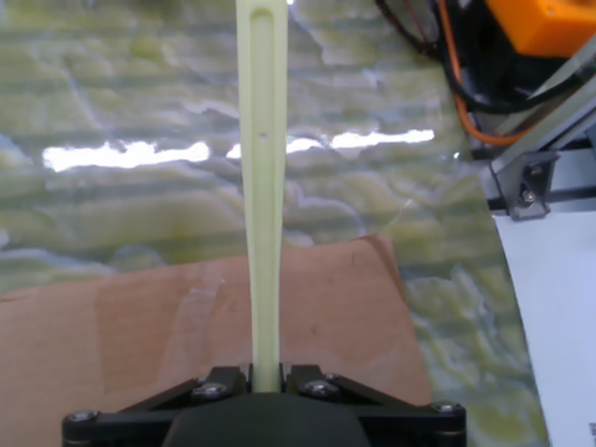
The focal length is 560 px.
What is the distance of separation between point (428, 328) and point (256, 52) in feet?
0.841

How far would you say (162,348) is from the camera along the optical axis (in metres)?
0.313

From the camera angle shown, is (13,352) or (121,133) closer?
(13,352)

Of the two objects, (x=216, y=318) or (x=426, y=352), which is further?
(x=426, y=352)

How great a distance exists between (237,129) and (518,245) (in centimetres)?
20.9

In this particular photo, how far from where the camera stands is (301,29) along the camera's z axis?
16.54 inches

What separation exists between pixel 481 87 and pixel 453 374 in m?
0.213

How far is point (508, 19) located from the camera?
1.248 feet

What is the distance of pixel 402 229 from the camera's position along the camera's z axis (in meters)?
0.380

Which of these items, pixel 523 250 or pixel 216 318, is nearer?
pixel 216 318

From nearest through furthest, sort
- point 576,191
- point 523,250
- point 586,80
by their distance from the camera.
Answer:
point 586,80 < point 523,250 < point 576,191

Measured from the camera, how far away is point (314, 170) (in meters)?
0.381

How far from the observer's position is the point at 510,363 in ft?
1.193

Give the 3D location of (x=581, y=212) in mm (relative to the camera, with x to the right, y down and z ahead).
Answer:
(204, -8, 415)

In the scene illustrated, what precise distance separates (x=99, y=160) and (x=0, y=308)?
105 millimetres

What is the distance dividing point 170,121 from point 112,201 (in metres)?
0.068

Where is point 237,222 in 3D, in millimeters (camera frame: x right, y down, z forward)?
(-38, 0, 355)

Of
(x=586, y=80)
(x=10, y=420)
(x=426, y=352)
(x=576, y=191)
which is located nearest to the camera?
(x=10, y=420)

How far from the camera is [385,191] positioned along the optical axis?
387 millimetres

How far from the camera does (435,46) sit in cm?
43.4

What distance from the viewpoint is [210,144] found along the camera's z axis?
37.1 cm

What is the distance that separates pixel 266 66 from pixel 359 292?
0.222m

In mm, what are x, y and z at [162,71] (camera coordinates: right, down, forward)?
(-93, -105, 382)
